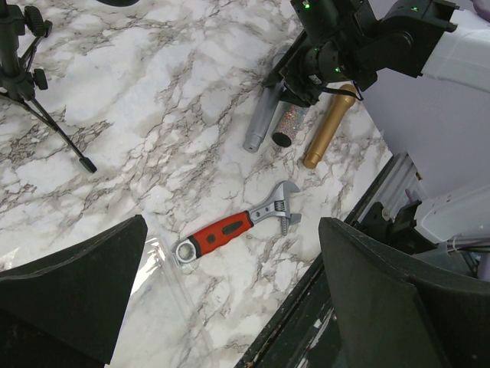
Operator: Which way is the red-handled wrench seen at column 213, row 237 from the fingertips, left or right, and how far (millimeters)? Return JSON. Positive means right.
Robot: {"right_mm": -43}
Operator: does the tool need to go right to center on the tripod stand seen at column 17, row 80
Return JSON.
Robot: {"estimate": false}
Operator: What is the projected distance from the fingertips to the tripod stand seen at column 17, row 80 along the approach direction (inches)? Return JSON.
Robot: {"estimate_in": 7.4}
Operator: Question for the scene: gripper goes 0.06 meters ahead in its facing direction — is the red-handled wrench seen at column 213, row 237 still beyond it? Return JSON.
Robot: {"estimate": true}
